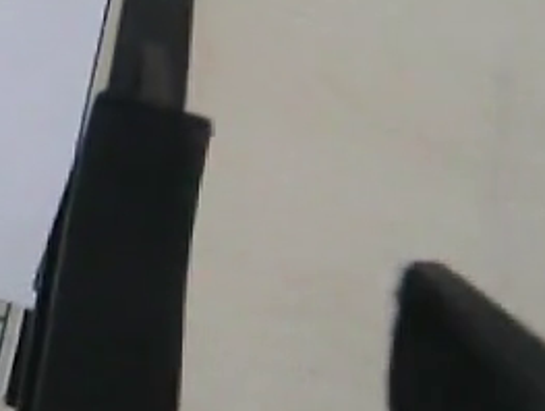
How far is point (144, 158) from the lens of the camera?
14.7 cm

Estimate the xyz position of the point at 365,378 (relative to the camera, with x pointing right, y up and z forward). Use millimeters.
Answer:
(29, -54, 349)

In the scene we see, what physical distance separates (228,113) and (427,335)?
0.239 m

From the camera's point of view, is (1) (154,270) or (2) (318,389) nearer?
(1) (154,270)

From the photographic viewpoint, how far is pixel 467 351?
0.344 feet

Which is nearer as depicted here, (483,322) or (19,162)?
(483,322)

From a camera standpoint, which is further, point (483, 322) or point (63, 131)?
point (63, 131)

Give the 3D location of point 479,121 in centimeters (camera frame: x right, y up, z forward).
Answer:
(7.2, 3.0, 37.1)

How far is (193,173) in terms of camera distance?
0.149m

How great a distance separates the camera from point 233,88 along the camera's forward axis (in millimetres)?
350

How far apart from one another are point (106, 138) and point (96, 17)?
0.165 metres

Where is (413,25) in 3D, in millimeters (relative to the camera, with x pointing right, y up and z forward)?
(50, 64, 369)

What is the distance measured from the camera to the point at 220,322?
33.9 centimetres

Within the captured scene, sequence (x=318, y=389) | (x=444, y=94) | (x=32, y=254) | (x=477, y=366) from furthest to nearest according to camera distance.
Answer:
(x=444, y=94)
(x=318, y=389)
(x=32, y=254)
(x=477, y=366)

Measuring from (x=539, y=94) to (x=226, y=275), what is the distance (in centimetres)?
13.0

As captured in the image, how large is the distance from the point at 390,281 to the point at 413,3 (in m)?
0.098

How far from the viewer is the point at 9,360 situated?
0.285m

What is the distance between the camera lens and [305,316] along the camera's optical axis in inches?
13.63

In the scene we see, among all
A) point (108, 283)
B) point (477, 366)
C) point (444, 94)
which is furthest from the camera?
point (444, 94)

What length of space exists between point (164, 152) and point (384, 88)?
0.224 meters

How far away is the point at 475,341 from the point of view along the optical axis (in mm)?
104

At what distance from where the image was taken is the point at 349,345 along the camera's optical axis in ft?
1.144

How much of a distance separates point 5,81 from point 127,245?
0.168 meters
